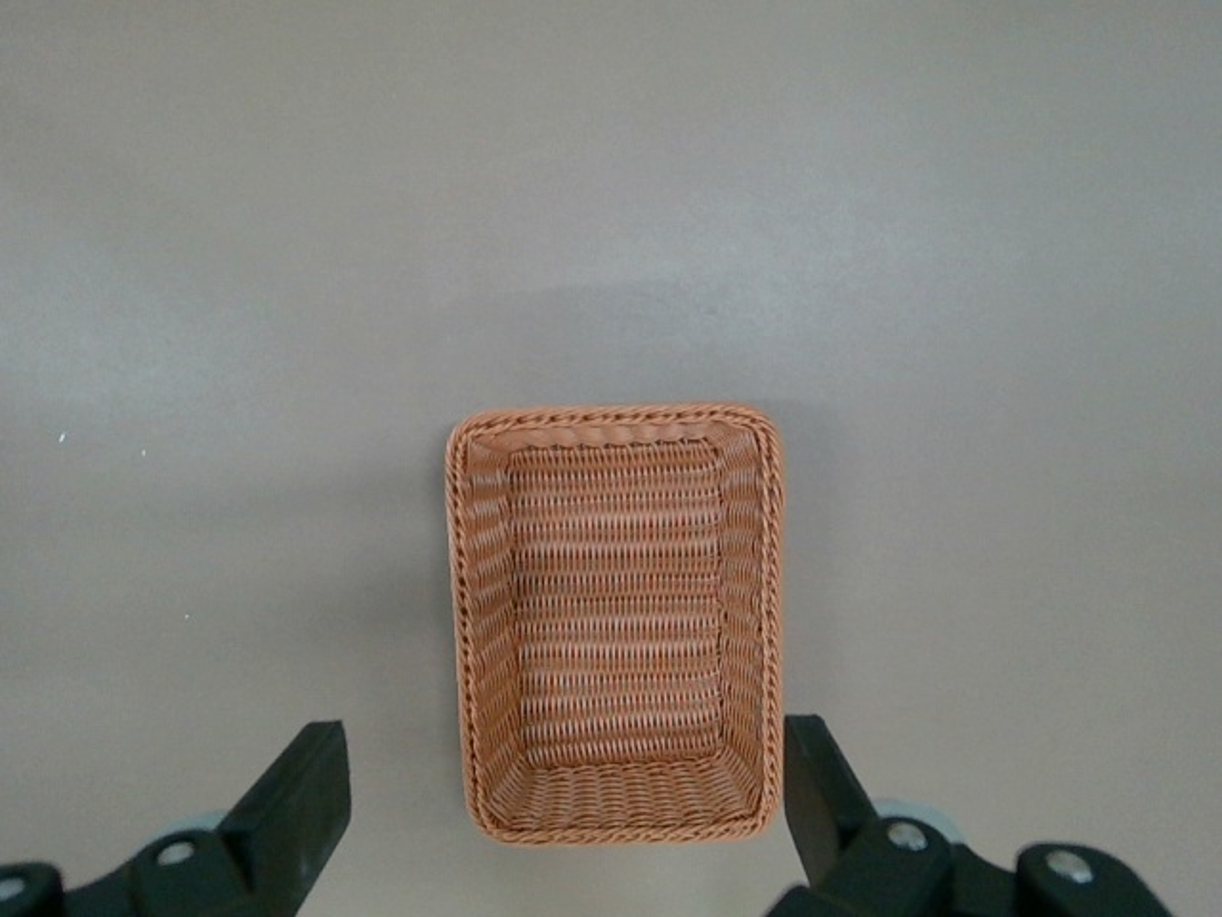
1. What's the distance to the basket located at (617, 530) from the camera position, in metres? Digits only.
0.602
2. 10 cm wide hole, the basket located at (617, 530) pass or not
no
